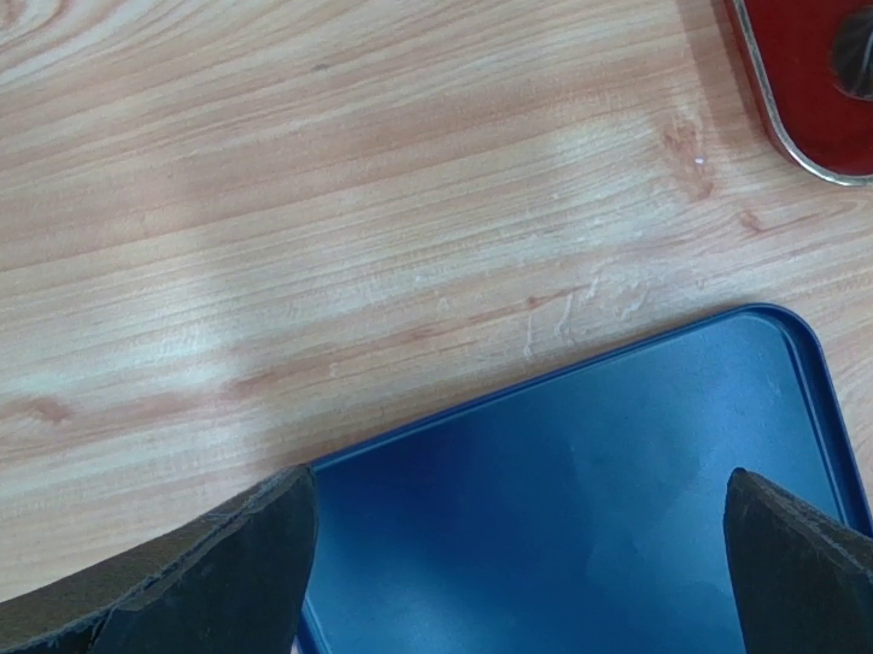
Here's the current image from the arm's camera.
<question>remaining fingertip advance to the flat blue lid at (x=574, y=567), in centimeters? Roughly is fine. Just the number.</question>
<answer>4</answer>
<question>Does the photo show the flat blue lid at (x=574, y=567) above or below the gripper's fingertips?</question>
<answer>below</answer>
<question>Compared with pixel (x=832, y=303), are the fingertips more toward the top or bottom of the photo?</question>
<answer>bottom</answer>
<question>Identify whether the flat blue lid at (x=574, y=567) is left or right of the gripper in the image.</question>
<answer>right</answer>
